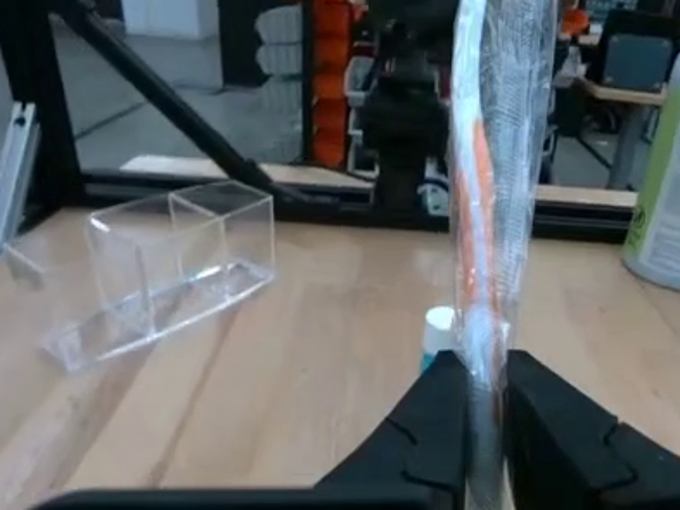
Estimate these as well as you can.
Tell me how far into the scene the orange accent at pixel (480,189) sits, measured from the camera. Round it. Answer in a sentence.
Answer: The orange accent at pixel (480,189) is at a depth of 10 cm.
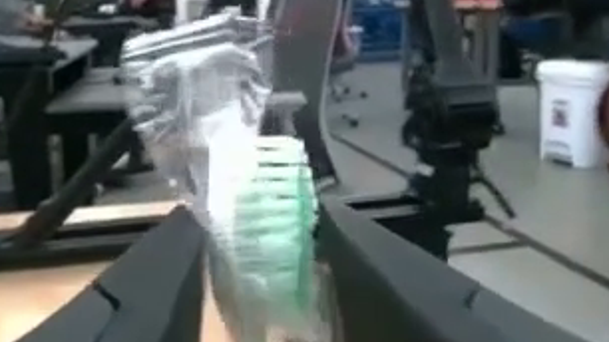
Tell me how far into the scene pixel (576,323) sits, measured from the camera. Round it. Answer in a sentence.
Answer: Pixel (576,323) is at a depth of 233 cm.
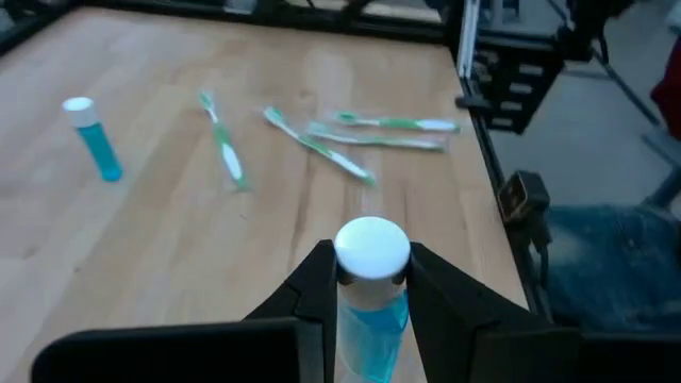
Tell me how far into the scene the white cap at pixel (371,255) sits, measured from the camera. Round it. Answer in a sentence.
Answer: The white cap at pixel (371,255) is at a depth of 10 cm.
